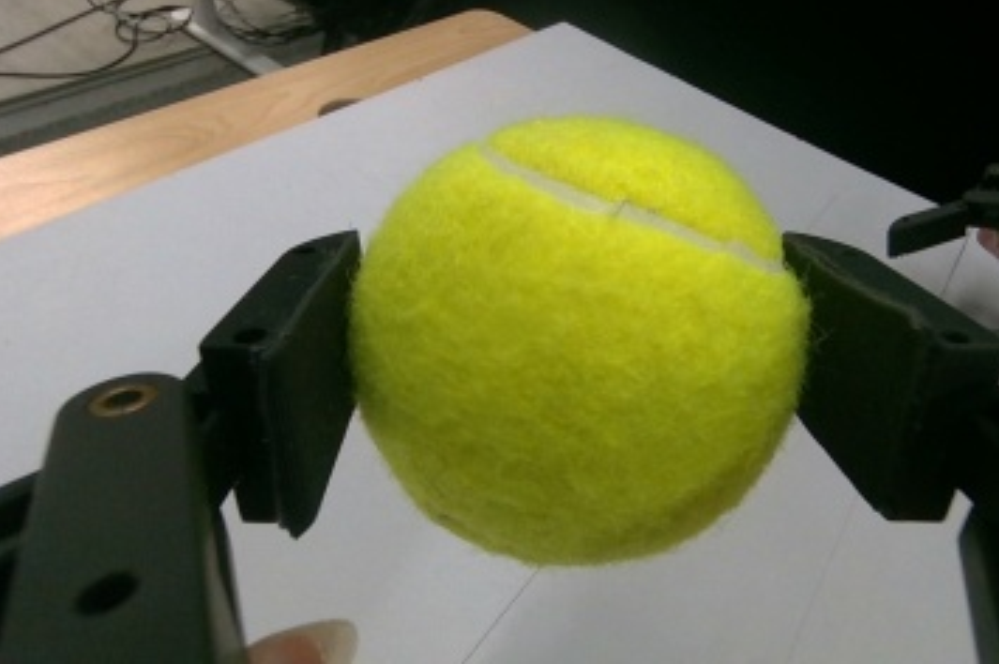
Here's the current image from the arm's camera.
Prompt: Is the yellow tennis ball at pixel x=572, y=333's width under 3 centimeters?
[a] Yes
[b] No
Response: b

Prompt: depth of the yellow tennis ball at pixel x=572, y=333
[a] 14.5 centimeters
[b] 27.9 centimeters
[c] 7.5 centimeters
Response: c

